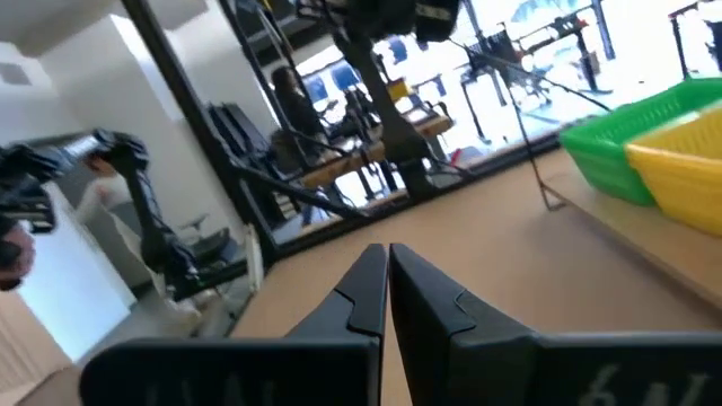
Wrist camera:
> Determine whether the surface at (424, 274) or the surface at (353, 250) is closer to the camera.
The surface at (424, 274) sits closer.
> camera to the surface at (76, 72) distance pls
(in mm)
It's roughly 3789 mm from the lens.
> the depth at the surface at (77, 85)? (in mm)
The depth is 3806 mm.
